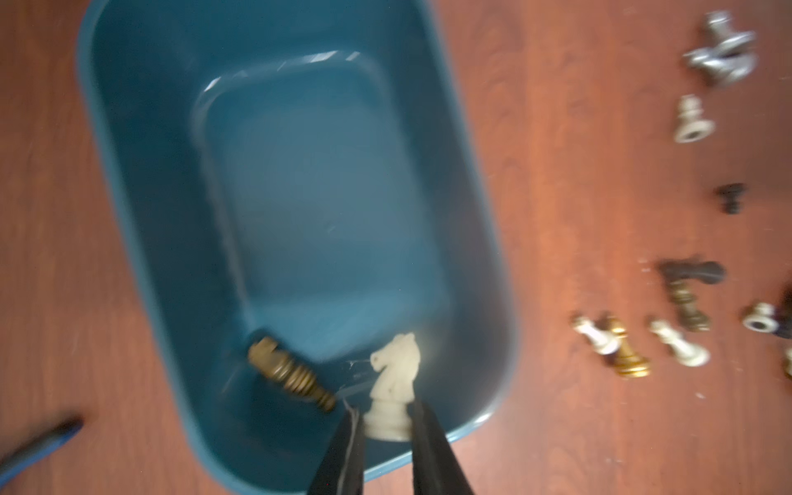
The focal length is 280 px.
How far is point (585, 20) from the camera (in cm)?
23.2
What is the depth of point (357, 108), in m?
0.197
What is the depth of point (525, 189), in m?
0.221
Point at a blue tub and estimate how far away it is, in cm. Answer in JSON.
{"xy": [293, 177], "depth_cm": 19.0}
